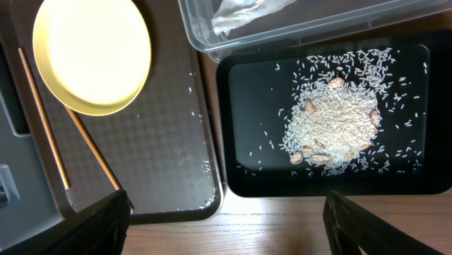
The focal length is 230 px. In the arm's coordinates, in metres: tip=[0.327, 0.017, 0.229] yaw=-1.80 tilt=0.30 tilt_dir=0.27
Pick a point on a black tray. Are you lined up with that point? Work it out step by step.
Black tray: pixel (251, 103)
Where the gripper would land: (249, 123)
Error right in the image: about 0.003 m
Error up in the image: about 0.027 m
Image right, in the arm's axes = (cos(yaw), sin(yaw)) = (cos(-1.80), sin(-1.80)) = (-0.227, -0.974)
Image up, in the arm's axes = (-sin(yaw), cos(yaw)) = (0.974, -0.227)
Move = error right * image right + error up * image up = 0.003 * (-0.227, -0.974) + 0.027 * (0.974, -0.227) = (0.026, -0.009) m
Target = tip + move = (0.327, 0.017) + (0.026, -0.009) = (0.353, 0.008) m
Distance to move = sqrt(0.026^2 + (-0.009)^2) = 0.028 m
Lined up (within 0.02 m)? 0.028 >= 0.02, so no
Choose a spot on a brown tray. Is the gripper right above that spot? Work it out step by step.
Brown tray: pixel (152, 139)
Where the gripper would land: (249, 123)
Error right in the image: about -0.148 m
Error up in the image: about -0.029 m
Image right, in the arm's axes = (cos(yaw), sin(yaw)) = (cos(-1.80), sin(-1.80)) = (-0.227, -0.974)
Image up, in the arm's axes = (-sin(yaw), cos(yaw)) = (0.974, -0.227)
Move = error right * image right + error up * image up = -0.148 * (-0.227, -0.974) + (-0.029) * (0.974, -0.227) = (0.005, 0.151) m
Target = tip + move = (0.327, 0.017) + (0.005, 0.151) = (0.332, 0.168) m
Distance to move = sqrt(0.005^2 + 0.151^2) = 0.151 m
Lined up (within 0.02 m)? 0.151 >= 0.02, so no
